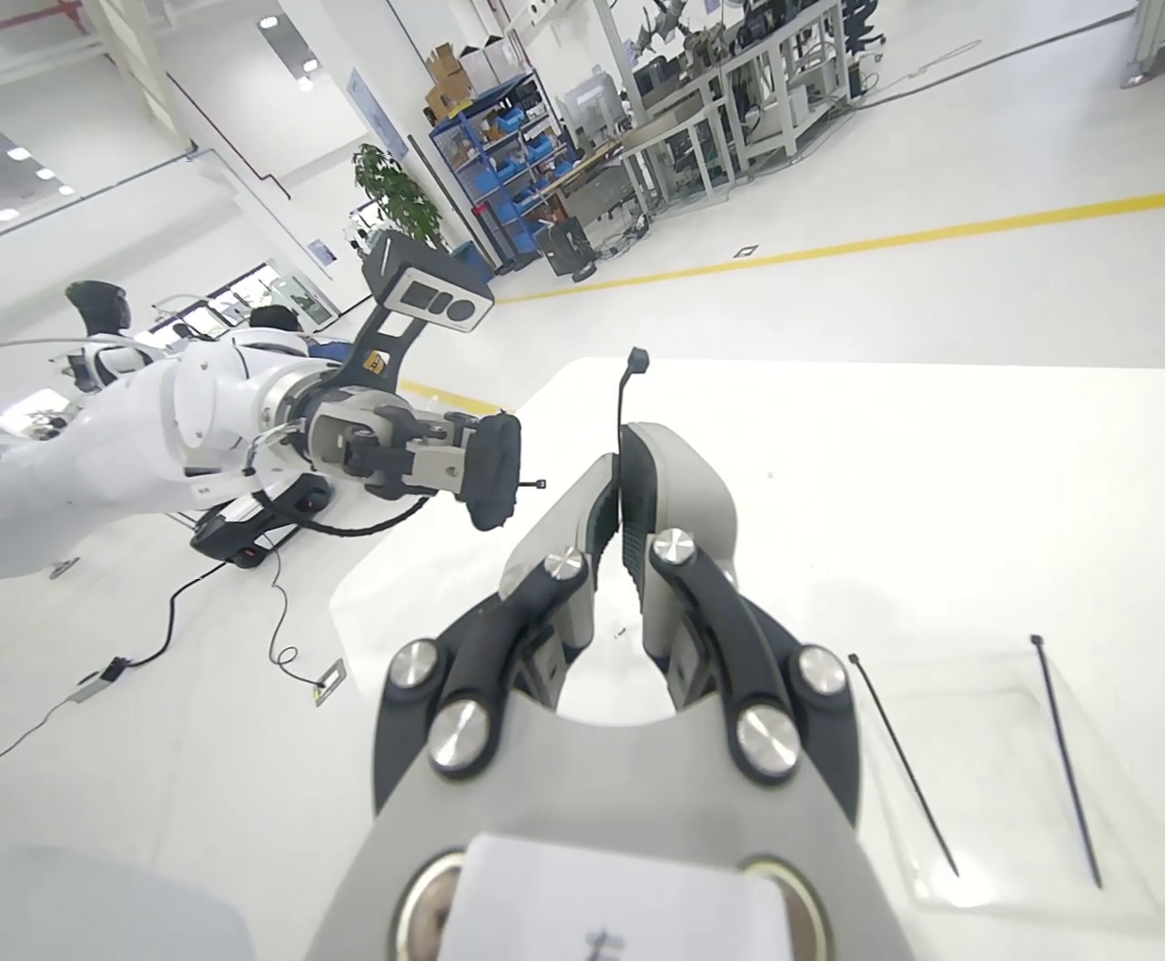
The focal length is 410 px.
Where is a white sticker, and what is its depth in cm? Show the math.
Location: (528, 899)
Edge pixels: (455, 897), (780, 897)
Size in the image = 780 − 455 = 325 px
True size ≈ 3.6 cm
Distance from the camera = focal length × true size / size in the image = 410 × 3.6 / 325 = 4.5 cm
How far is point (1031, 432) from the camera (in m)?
0.32
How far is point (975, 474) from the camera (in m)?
0.32
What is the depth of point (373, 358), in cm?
27.5
